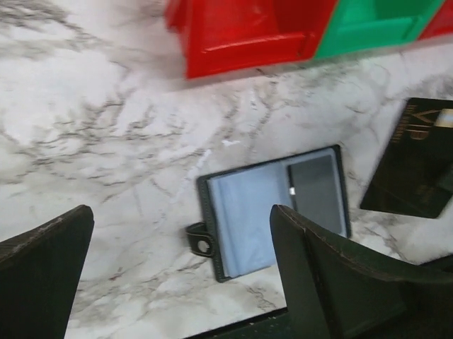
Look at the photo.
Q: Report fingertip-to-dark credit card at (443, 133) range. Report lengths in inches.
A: 6.1 inches
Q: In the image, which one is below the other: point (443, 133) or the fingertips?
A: the fingertips
